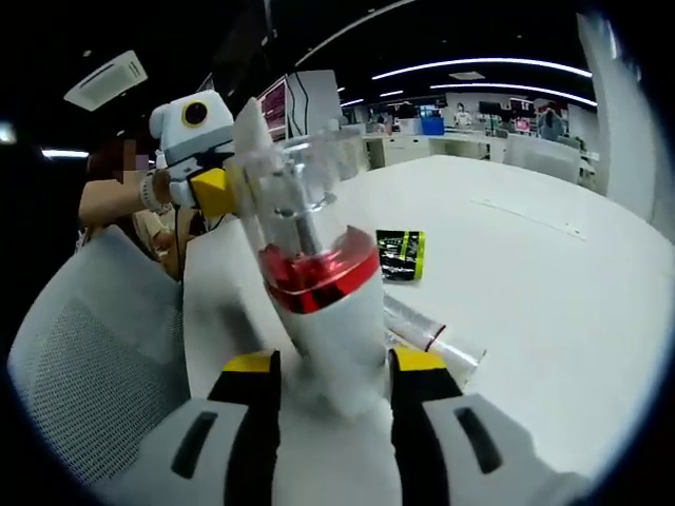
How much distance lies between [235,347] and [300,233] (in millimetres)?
192

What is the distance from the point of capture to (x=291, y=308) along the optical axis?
6.7 centimetres

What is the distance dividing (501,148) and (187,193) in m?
2.410

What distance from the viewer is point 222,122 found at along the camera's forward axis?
0.550 feet

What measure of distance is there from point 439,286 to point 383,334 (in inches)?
6.19

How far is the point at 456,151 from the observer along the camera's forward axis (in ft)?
8.245

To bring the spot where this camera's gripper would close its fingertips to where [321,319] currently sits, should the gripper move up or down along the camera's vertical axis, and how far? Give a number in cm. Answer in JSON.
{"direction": "up", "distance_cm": 3.4}

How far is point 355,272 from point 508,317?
19.3 cm

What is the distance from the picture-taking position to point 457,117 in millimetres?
3764

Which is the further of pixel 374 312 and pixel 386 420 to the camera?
pixel 386 420

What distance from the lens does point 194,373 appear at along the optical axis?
16.8 cm

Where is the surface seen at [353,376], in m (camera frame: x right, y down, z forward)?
(0.009, 0.058, 0.091)

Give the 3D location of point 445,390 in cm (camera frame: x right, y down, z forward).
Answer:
(4.2, 5.2, 6.4)

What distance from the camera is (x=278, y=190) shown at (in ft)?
0.199

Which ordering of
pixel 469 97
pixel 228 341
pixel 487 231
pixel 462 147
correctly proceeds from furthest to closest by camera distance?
pixel 469 97
pixel 462 147
pixel 487 231
pixel 228 341

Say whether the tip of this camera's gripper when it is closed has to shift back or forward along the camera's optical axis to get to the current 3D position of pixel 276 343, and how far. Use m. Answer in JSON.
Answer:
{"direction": "forward", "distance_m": 0.070}

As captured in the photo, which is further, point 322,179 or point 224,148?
point 224,148

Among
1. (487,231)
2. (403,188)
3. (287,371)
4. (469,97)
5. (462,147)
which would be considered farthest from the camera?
(469,97)

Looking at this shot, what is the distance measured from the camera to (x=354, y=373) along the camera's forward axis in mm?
90

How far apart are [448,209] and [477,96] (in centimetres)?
538.0

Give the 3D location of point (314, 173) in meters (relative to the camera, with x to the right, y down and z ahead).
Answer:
(-0.006, -0.023, 0.060)

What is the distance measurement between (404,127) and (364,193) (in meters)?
2.576

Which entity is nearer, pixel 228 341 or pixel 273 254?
pixel 273 254

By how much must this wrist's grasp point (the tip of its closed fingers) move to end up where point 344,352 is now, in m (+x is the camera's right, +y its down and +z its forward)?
(-0.008, -0.017, -0.048)

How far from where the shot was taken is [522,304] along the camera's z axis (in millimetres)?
165

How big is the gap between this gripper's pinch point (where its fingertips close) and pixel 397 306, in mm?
65

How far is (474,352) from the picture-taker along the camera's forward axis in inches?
4.84
